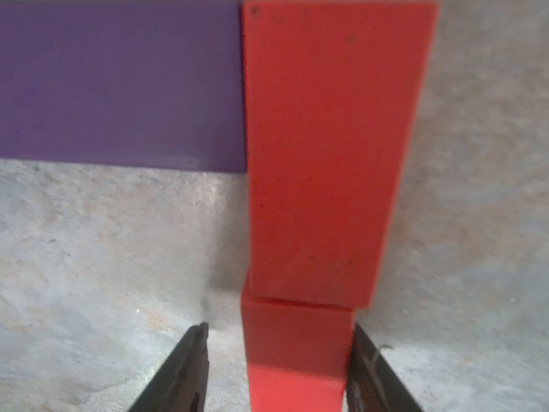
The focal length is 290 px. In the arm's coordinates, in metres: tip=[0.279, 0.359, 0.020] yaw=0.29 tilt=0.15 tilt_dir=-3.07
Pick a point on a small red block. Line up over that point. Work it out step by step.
Small red block: pixel (297, 341)
Where the gripper would land: (276, 335)
Gap right in the picture ≈ 0.008 m
Gap up in the picture ≈ 0.012 m (as if seen from straight overhead; perspective puts the point's pixel below the landing spot)
Picture right, in the arm's axes = (cos(yaw), sin(yaw)) = (cos(0.29), sin(0.29)) = (0.958, 0.286)
Picture up, in the arm's axes = (-sin(yaw), cos(yaw)) = (-0.286, 0.958)
Move = gap right · picture right + gap up · picture up = 0.008 · (0.958, 0.286) + 0.012 · (-0.286, 0.958) = (0.004, 0.014) m
New position = tip + move = (0.279, 0.359) + (0.004, 0.014) = (0.283, 0.373) m
Distance to move = √(0.004² + 0.014²) = 0.015 m
Already lined up (within 0.02 m)? 0.015 < 0.02, so yes
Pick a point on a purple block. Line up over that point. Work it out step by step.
Purple block: pixel (97, 83)
Where the gripper would land: (276, 335)
Gap right in the picture ≈ -0.031 m
Gap up in the picture ≈ 0.077 m
Picture right, in the arm's axes = (cos(yaw), sin(yaw)) = (cos(0.29), sin(0.29)) = (0.958, 0.286)
Picture up, in the arm's axes = (-sin(yaw), cos(yaw)) = (-0.286, 0.958)
Move = gap right · picture right + gap up · picture up = -0.031 · (0.958, 0.286) + 0.077 · (-0.286, 0.958) = (-0.052, 0.065) m
New position = tip + move = (0.279, 0.359) + (-0.052, 0.065) = (0.227, 0.424) m
Distance to move = √((-0.052)² + 0.065²) = 0.083 m
Already lined up (within 0.02 m)? 0.083 ≥ 0.02, so no
